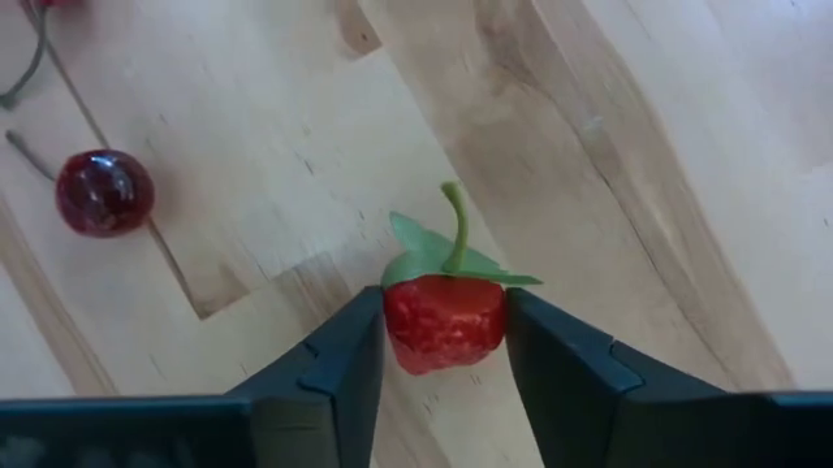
measured fingertip distance to the strawberry @ (444, 278): 0.4 in
EE-frame delta to the dark red cherry @ (106, 196): 3.6 in left, 1.0 in up, 0.3 in forward
